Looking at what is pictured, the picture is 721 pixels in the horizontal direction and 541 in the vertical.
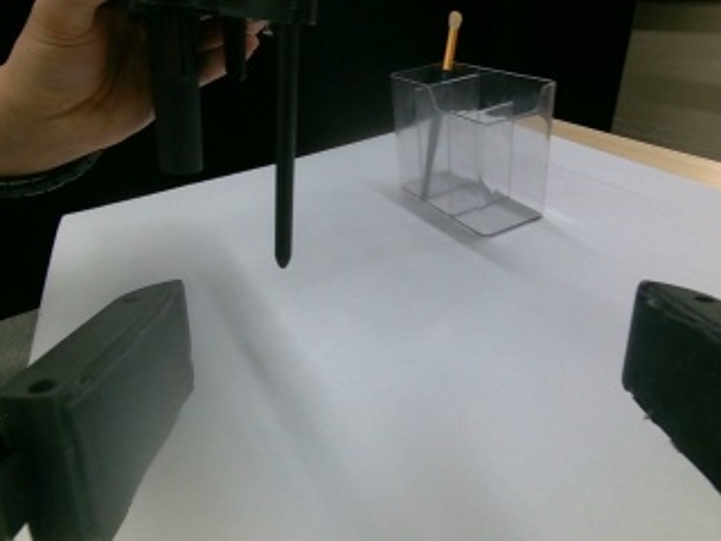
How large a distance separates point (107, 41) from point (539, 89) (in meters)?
0.26

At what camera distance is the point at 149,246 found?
1.356 feet

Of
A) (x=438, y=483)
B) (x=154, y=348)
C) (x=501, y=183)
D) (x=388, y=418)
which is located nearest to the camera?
(x=154, y=348)

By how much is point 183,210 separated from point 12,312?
1.21 m

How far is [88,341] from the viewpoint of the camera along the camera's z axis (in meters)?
0.07

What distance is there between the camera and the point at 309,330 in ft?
0.96

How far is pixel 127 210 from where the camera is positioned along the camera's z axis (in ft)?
1.60

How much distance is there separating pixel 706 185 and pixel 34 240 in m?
1.42

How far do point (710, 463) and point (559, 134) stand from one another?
569mm

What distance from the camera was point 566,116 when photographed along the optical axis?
1196 mm

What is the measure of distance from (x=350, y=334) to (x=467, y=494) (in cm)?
11.6

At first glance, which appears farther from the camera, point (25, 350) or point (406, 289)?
point (25, 350)

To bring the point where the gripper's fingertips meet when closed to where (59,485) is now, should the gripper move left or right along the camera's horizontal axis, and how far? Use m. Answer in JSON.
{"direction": "left", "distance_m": 0.044}

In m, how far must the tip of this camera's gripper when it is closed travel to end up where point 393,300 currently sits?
0.19

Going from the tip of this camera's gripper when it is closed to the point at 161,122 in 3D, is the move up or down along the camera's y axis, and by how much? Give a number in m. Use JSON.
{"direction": "up", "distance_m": 0.084}

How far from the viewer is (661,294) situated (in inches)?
3.21

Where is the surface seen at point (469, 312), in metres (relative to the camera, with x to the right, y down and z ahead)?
(0.064, 0.025, 0.288)

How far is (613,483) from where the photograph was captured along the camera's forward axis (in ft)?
0.62

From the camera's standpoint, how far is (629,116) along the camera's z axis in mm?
1458

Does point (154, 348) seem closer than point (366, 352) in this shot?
Yes

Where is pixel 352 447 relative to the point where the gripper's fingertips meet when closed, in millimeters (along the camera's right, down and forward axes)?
(-13, 73, 106)

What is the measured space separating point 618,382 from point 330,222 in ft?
0.81

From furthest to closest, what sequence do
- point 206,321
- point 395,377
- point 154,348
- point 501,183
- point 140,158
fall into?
point 140,158
point 501,183
point 206,321
point 395,377
point 154,348

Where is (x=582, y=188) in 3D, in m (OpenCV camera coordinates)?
(0.183, -0.068, 0.401)

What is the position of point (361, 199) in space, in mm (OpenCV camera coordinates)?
(1, -63, 436)

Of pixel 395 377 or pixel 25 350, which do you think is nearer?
pixel 395 377

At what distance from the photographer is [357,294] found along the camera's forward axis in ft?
1.04
